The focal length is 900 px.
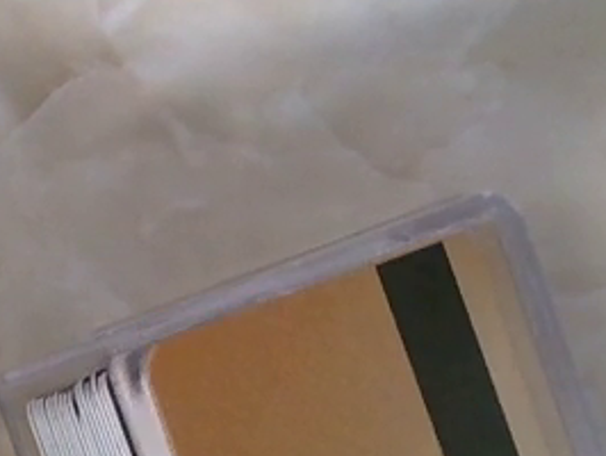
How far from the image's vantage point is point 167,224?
0.609 feet

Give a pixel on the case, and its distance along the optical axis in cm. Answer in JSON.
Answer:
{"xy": [495, 226], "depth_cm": 15.5}

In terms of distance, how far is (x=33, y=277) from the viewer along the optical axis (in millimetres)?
204

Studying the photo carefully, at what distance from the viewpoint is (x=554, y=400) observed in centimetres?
15.4

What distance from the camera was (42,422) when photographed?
0.134 metres

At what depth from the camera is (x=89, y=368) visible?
0.428ft

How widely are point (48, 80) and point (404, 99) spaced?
8.1cm

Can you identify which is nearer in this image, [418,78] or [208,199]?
[418,78]

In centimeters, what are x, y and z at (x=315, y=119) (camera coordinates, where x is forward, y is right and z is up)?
(16.8, 0.2, 2.0)

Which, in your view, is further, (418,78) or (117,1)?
(117,1)

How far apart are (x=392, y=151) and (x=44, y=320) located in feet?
0.307

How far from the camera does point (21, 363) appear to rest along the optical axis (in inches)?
8.24

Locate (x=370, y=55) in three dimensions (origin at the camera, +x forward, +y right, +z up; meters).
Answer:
(0.162, 0.011, 0.030)

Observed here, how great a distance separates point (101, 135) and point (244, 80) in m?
0.037

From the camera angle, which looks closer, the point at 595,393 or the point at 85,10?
the point at 595,393

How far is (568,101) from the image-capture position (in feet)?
0.489

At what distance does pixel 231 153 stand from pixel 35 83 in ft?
0.172

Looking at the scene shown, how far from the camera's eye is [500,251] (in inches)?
6.08
